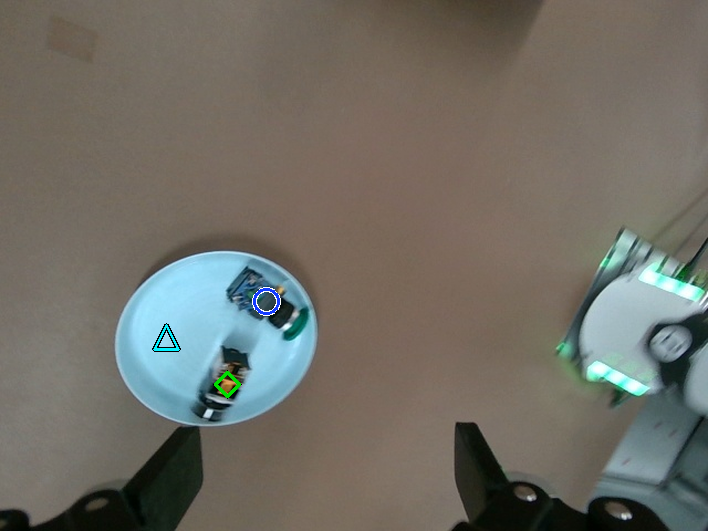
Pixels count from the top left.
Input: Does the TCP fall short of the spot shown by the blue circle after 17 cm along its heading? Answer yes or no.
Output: yes
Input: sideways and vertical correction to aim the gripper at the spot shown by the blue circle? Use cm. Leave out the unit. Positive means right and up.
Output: -7.6, 1.2
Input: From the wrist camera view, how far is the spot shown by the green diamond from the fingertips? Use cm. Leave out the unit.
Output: 28.1
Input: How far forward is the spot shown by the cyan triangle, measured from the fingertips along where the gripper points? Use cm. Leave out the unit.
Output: 24.6
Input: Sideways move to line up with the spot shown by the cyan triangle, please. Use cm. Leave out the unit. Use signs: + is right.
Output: -17.4
